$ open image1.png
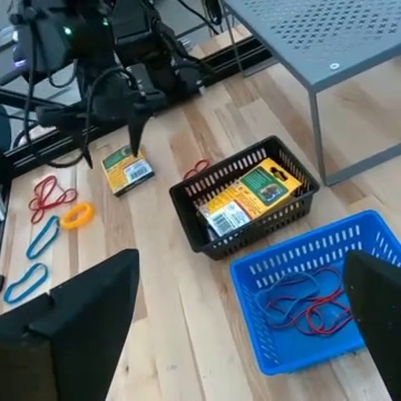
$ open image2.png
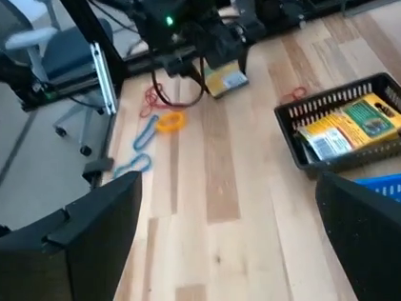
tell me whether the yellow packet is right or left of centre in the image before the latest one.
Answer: right
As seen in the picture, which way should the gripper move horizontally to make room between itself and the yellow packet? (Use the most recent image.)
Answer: left
